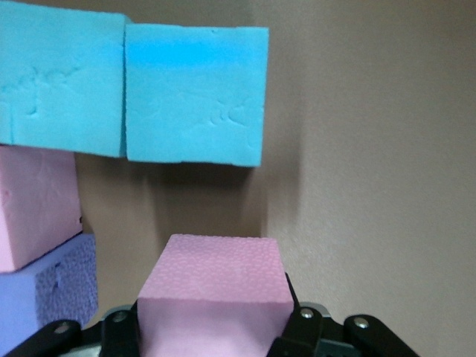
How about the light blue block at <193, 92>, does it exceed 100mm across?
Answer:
Nope.
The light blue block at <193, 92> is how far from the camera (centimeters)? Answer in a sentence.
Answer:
The range from the camera to the light blue block at <193, 92> is 12.5cm.
